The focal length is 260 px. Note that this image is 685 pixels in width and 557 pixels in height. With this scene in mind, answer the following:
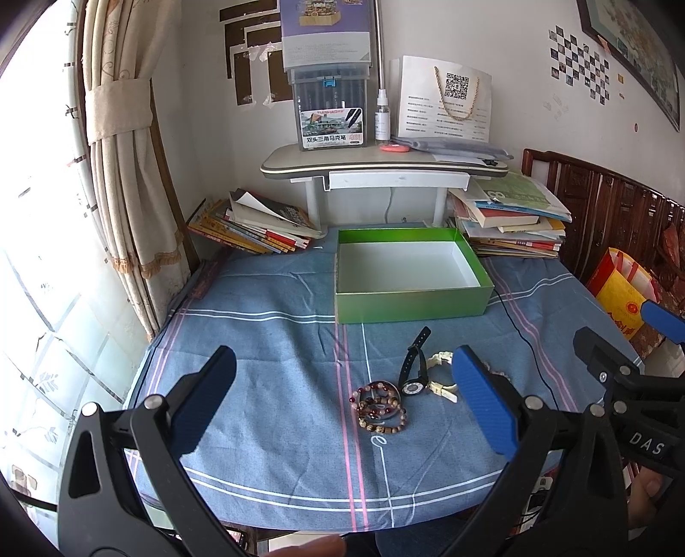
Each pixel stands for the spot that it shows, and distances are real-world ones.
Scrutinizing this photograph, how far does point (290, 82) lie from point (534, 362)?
67.8cm

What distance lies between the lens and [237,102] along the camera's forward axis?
53.1 cm

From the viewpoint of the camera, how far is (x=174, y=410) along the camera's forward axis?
2.46 inches

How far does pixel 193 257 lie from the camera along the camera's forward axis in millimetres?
564

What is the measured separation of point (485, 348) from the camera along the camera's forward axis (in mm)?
388

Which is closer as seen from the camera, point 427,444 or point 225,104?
point 427,444

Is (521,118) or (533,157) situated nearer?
(521,118)

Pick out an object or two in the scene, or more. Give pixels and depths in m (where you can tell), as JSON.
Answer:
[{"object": "open green box", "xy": [410, 295], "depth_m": 0.412}, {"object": "black watch", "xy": [412, 368]}, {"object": "curtain", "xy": [124, 141]}, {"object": "cream watch", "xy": [441, 372], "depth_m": 0.365}]

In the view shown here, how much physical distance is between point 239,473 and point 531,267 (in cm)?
72.0

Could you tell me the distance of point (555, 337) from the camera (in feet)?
1.234

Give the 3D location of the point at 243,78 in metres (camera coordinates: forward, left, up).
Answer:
(0.493, 0.248, 0.485)

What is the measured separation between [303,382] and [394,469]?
182mm

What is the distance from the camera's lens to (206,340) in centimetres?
42.8

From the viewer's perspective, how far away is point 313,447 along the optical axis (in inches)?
11.18

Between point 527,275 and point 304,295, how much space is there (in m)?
0.513

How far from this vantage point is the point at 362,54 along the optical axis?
426 mm

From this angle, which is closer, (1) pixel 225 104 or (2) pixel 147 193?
(2) pixel 147 193

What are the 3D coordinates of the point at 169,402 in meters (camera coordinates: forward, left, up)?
(0.065, 0.057, -0.043)
